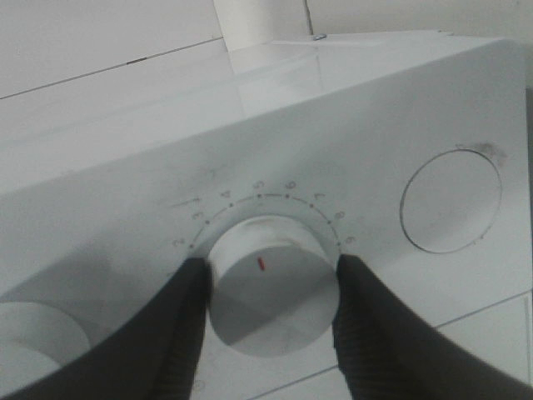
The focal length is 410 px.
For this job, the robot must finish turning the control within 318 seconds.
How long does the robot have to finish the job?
The robot has 318 seconds to finish.
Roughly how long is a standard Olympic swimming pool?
A standard Olympic swimming pool is 50 metres long.
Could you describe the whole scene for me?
A pale panel with a round knob sits in front of a dark two-fingered gripper. The knob has a short red mark and is surrounded by an arc of small printed numbers and ticks. A flat circular outline is to its right, and part of another round pale piece shows at the lower left.
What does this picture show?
It shows a close-up of a gripper's dark fingers at a round, numbered knob on a pale panel.
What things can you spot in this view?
I can see a pale panel, a round knob with a red mark, small printed numbers, a circular outline, part of another round pale piece and two dark gripper fingers.
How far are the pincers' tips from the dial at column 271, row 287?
12 millimeters, roughly.
